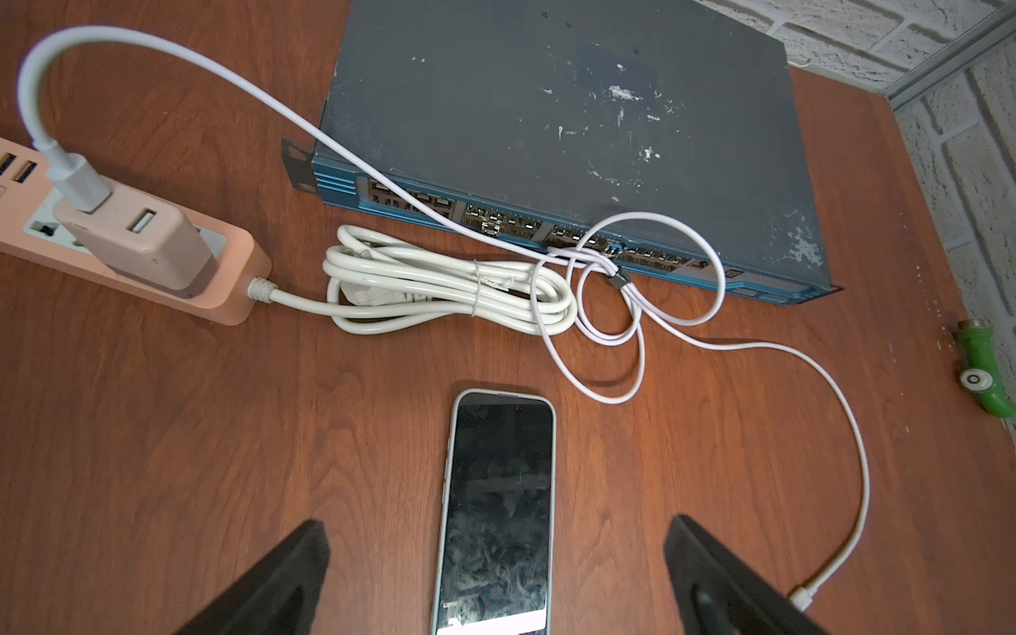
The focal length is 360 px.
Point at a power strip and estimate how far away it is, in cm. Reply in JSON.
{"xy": [245, 256], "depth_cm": 20.2}
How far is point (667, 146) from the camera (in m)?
0.303
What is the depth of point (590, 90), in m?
0.294
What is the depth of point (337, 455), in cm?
21.8
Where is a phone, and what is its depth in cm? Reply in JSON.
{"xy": [492, 589], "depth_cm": 21.5}
